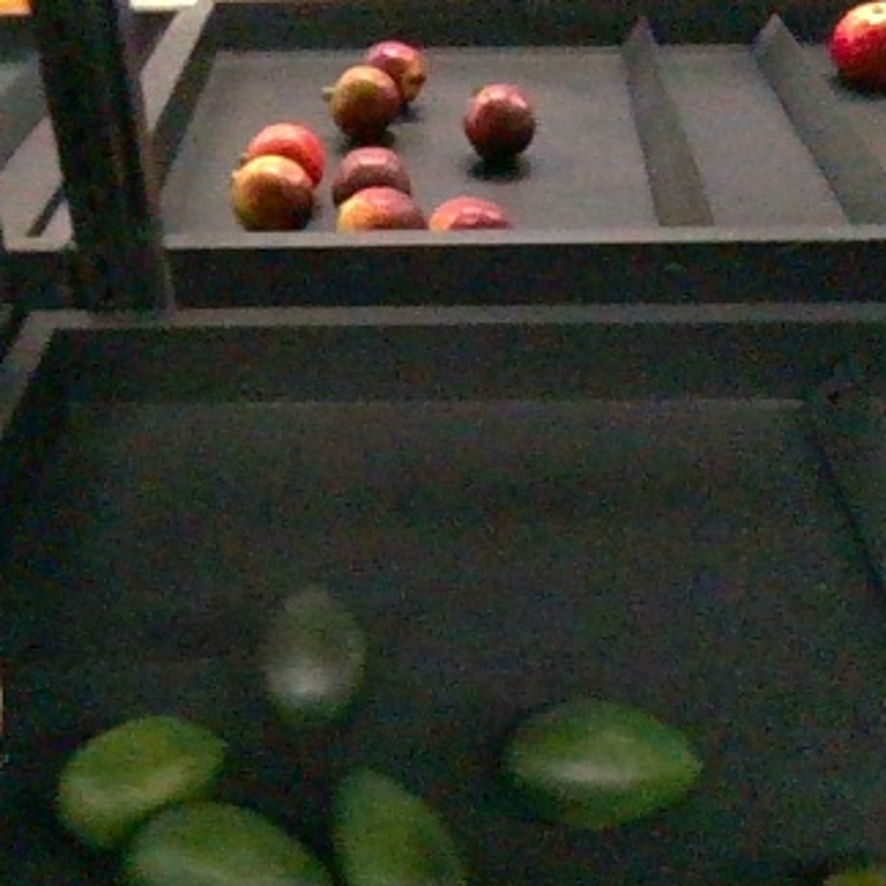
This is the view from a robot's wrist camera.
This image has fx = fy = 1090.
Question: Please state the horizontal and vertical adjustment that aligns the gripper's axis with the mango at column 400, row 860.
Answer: It's 1.0cm to the right and 30.9cm down.

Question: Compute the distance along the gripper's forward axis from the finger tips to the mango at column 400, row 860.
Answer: 23.0cm or so.

